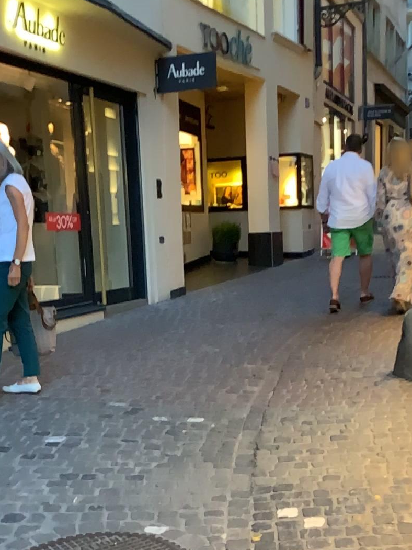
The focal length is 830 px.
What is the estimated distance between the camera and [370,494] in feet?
11.5

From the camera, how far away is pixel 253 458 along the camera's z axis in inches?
160

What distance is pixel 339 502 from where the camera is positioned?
3.44 m

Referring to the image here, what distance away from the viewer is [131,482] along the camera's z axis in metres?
3.79

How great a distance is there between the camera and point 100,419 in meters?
4.73

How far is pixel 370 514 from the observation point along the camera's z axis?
329cm
